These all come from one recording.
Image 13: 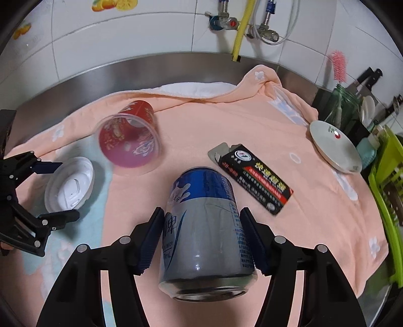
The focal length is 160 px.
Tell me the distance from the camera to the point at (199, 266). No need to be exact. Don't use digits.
sixty-nine millimetres
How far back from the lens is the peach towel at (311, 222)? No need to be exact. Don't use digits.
one hundred seventy-five millimetres
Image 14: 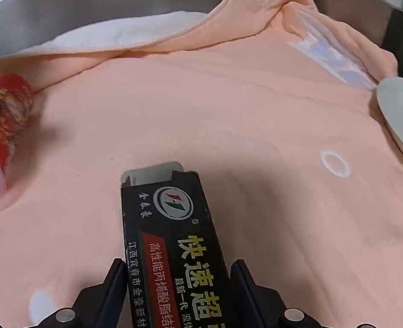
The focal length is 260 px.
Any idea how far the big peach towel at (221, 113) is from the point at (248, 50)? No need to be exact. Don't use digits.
one hundred forty-three millimetres
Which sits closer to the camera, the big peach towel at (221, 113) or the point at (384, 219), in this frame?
the point at (384, 219)
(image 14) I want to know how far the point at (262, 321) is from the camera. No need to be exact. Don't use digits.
seventy-three millimetres
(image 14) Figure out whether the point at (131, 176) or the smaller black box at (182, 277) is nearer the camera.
the smaller black box at (182, 277)
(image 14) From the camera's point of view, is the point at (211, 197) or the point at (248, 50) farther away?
the point at (248, 50)
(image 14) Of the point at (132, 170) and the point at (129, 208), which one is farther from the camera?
the point at (132, 170)
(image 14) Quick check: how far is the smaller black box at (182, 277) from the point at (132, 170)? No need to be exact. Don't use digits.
ninety millimetres
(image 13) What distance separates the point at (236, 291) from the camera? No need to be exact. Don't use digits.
seventy-one millimetres
